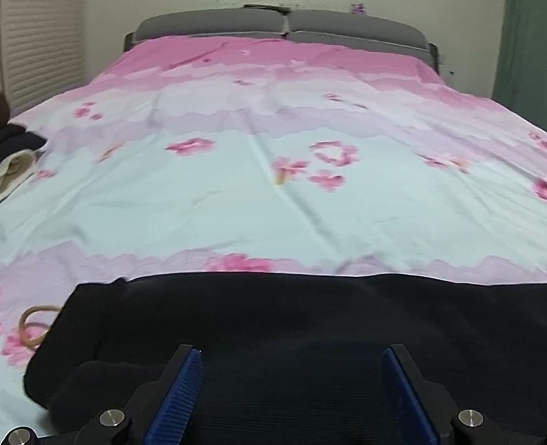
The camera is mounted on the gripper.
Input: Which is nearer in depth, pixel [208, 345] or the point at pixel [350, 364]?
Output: the point at pixel [350, 364]
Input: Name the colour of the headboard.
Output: The headboard is grey.
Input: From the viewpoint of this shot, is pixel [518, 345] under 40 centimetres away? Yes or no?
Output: yes
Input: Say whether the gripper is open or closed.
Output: The gripper is open.
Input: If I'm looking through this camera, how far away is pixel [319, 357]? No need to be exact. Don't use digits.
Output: sixteen centimetres
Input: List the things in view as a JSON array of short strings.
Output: ["bed", "floral bedsheet", "grey headboard", "black cloth", "tan loop", "dark and beige items at the left edge", "green curtain or panel", "wall", "gripper fingers"]
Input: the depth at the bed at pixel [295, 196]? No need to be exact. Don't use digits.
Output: thirty-eight centimetres
